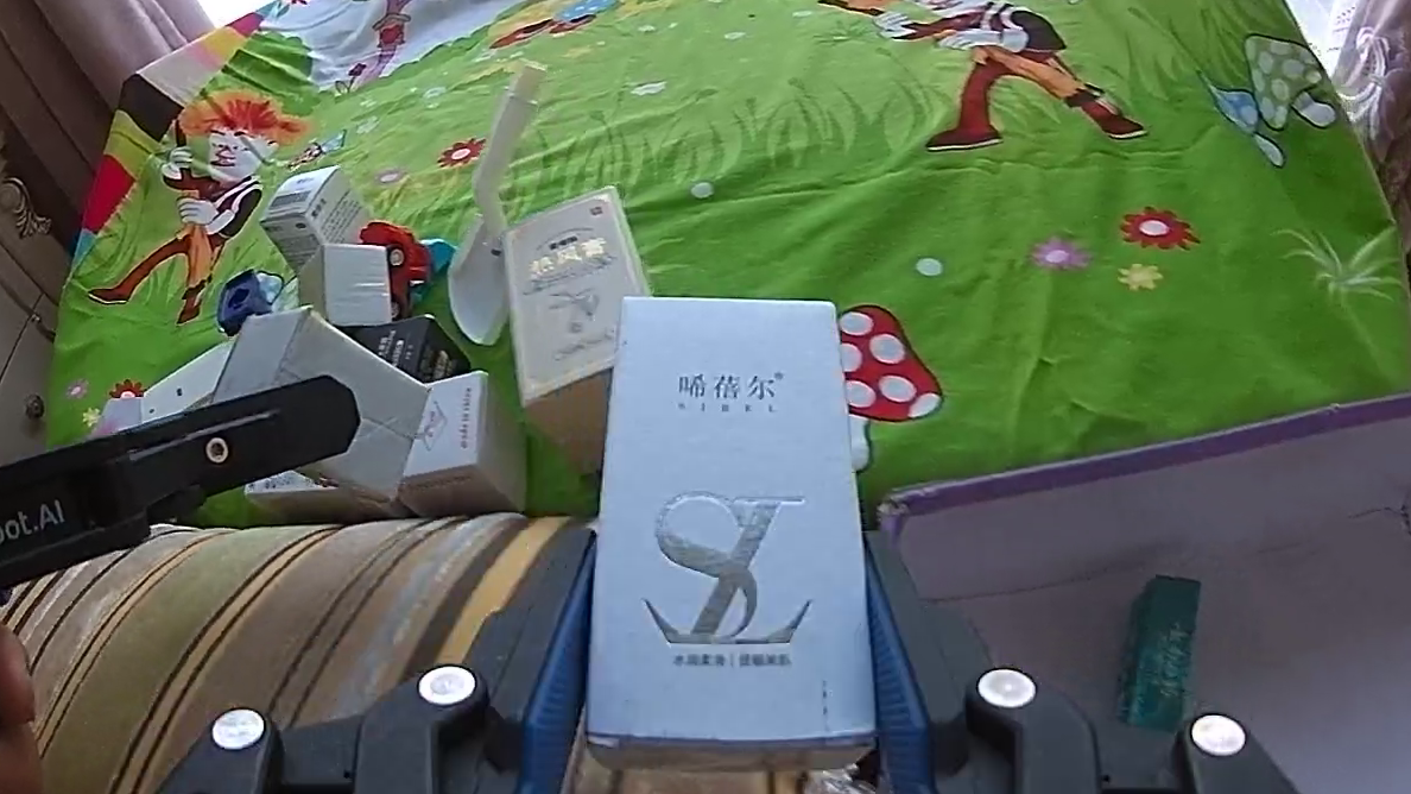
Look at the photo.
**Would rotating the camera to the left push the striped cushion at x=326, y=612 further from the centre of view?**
no

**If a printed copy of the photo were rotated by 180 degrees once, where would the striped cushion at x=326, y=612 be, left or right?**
right

